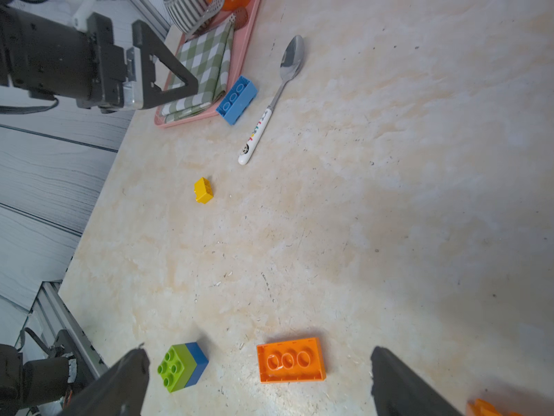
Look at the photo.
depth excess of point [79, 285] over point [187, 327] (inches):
6.4
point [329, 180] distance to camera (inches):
10.3
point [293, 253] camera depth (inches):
10.0
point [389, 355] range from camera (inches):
3.4
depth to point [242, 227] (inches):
11.8
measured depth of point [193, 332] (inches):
11.2
